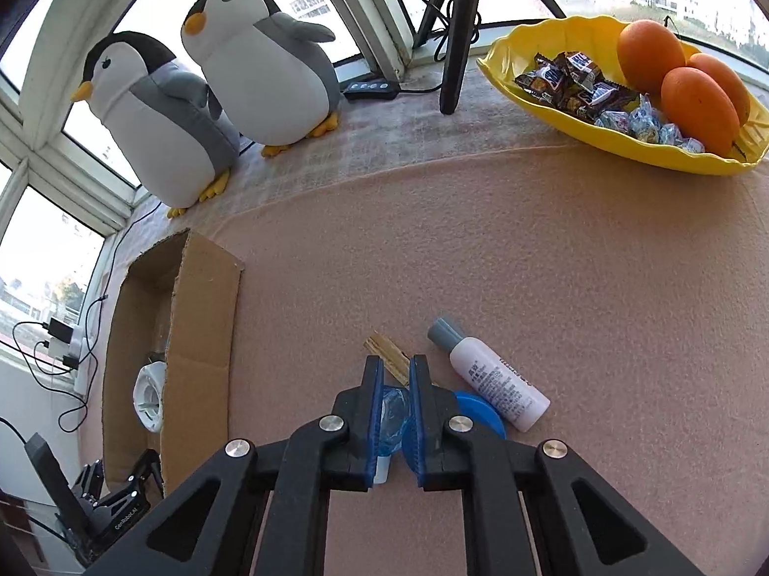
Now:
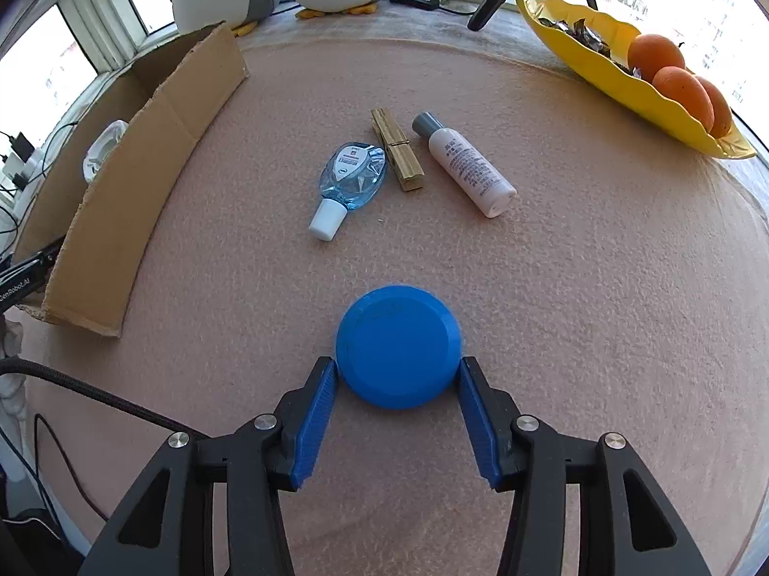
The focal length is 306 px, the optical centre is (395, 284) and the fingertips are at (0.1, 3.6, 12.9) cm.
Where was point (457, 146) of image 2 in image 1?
[481, 370]
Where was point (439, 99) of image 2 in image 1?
[446, 266]
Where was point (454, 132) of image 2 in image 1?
[475, 345]
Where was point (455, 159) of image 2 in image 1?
[481, 386]
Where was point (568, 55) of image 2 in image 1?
[567, 128]
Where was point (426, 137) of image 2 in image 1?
[445, 351]
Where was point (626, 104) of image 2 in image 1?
[646, 163]
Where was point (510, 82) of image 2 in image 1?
[516, 197]
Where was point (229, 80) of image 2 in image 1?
[228, 287]
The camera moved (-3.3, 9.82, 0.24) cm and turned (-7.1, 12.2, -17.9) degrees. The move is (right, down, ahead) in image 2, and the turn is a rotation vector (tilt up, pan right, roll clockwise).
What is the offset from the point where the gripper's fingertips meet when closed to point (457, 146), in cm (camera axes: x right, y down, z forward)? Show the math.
In image 1: (481, 370)
Lens distortion: too large to triangulate
Depth ≈ 13.9 cm
Right of the camera ≈ 3.1 cm
Down from the camera ≈ -6.9 cm
From the fingertips = (right, down, depth) - fingertips = (3.1, -6.9, 13.9) - (0.1, 3.6, 12.9) = (3.0, -10.5, 1.0) cm
Would the fingertips close on that exact spot? no
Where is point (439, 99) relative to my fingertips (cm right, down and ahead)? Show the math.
In image 1: (446, 266)
Lens distortion: too large to triangulate
Depth ≈ 17.9 cm
Right of the camera ≈ 3.0 cm
Down from the camera ≈ -12.6 cm
From the fingertips = (right, down, depth) - fingertips = (3.0, -12.6, 17.9) - (0.1, 3.6, 12.9) = (2.9, -16.2, 5.0) cm
Would the fingertips close on that exact spot? no
